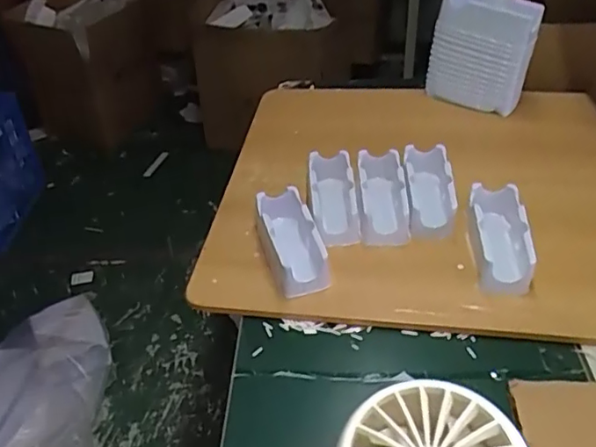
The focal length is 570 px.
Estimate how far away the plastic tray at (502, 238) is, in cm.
76.4
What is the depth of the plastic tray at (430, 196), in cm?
84.6
